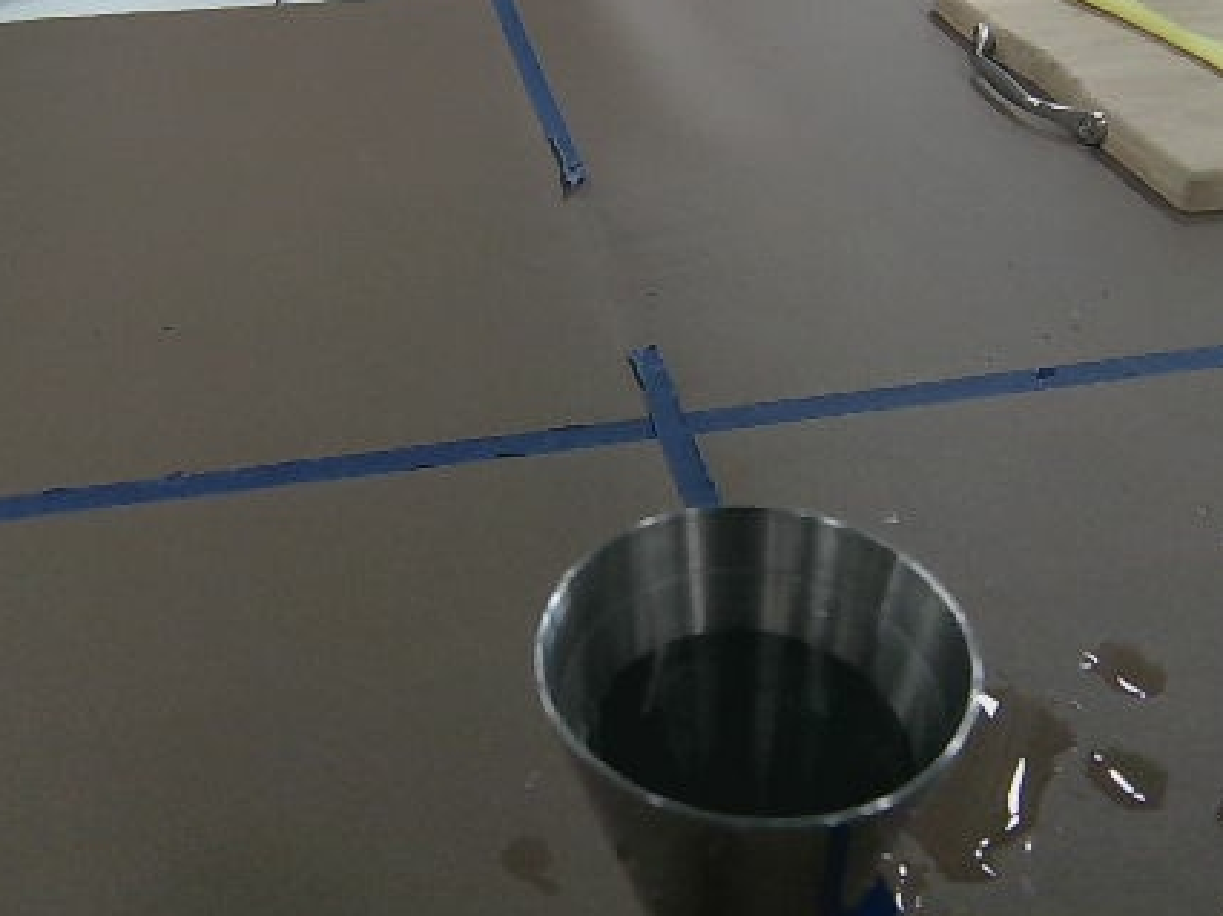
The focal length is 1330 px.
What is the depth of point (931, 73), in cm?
60.8
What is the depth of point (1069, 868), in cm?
25.3
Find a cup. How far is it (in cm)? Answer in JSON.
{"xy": [762, 681], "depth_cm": 16.8}
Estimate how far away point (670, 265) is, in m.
0.457
